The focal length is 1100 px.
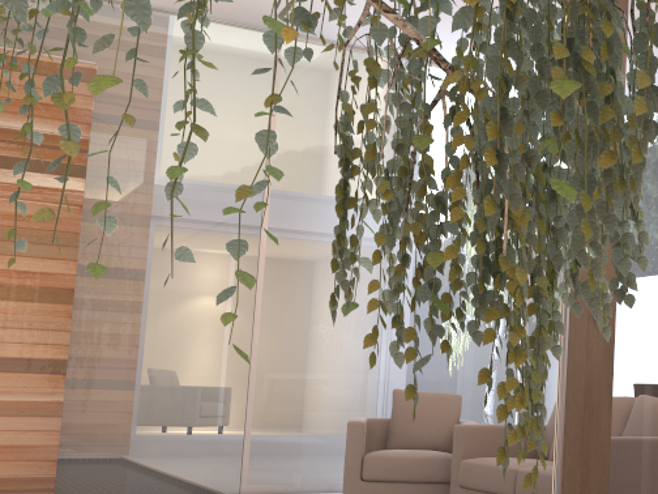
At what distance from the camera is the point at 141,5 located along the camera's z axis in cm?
71

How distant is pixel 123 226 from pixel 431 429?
1168mm

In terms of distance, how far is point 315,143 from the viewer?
11.7 feet

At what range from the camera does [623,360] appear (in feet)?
12.8

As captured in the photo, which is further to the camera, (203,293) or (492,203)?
(203,293)

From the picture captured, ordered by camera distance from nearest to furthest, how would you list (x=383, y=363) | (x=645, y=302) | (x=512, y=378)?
1. (x=512, y=378)
2. (x=383, y=363)
3. (x=645, y=302)

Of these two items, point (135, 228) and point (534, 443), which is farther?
point (135, 228)

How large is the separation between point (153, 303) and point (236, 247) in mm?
1909

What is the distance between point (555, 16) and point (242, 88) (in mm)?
2312

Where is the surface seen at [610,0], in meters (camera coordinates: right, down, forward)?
(0.27, -0.24, 1.05)

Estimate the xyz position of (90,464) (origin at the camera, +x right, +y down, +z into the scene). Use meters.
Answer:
(-0.64, 0.61, 3.26)

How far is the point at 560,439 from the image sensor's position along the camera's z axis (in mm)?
3771

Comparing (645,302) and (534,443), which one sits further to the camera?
(645,302)

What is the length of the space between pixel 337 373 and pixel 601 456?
3.44 ft

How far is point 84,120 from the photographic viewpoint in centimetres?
335

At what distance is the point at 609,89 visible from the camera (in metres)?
1.04

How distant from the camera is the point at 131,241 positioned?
3.36 m

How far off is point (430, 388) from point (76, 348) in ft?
3.62

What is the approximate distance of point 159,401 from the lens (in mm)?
3342

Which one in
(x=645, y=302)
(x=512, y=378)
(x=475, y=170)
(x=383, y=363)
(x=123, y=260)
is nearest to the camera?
(x=512, y=378)

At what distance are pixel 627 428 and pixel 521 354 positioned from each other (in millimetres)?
2723

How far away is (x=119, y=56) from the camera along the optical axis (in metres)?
3.40

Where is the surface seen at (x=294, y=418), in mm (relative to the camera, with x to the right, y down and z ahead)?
(-88, 531, 3471)
